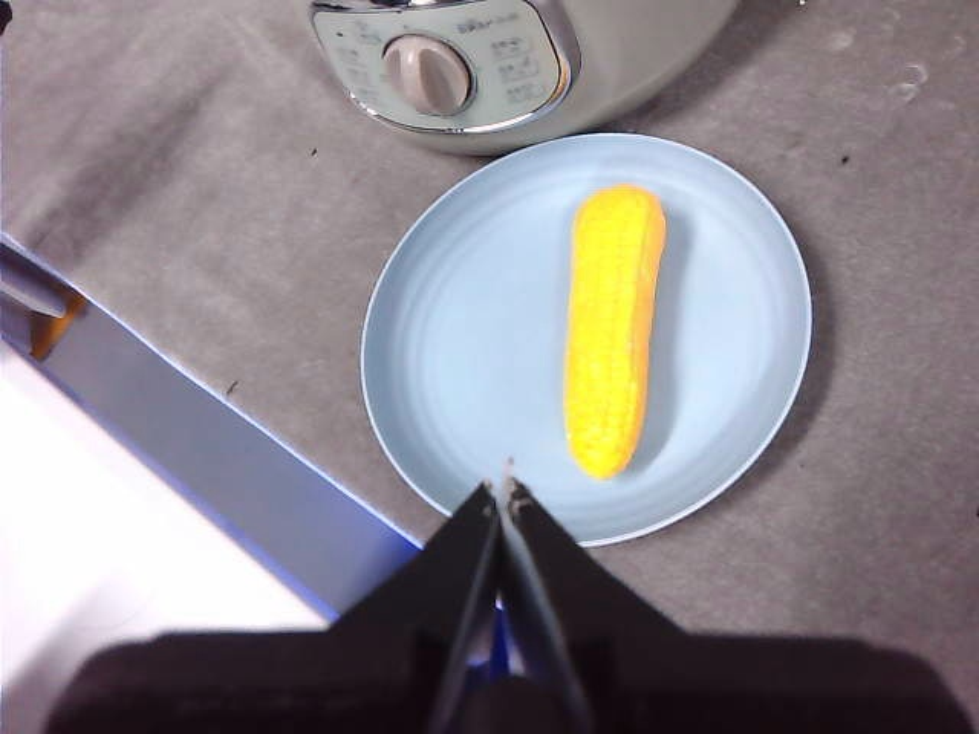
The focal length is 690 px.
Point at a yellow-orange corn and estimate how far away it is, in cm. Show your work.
Position in the image: (615, 324)
Endpoints: (603, 479), (622, 183)
Apparent span = sqrt((622 - 603)^2 + (479 - 183)^2) = 297 px
Physical span ≈ 13.1 cm
Depth = focal length * physical span / apparent span = 690 * 13.1 / 297 = 30.4 cm
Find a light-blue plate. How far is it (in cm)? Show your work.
Position in the image: (445, 328)
Endpoints: (377, 286), (799, 383)
Apparent span = sqrt((799 - 377)^2 + (383 - 286)^2) = 433 px
Physical span ≈ 20.2 cm
Depth = focal length * physical span / apparent span = 690 * 20.2 / 433 = 32.2 cm
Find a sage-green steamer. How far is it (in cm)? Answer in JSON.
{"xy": [643, 37], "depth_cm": 30.8}
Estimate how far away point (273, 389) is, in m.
0.37
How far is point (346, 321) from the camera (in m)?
0.37
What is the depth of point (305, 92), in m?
0.46
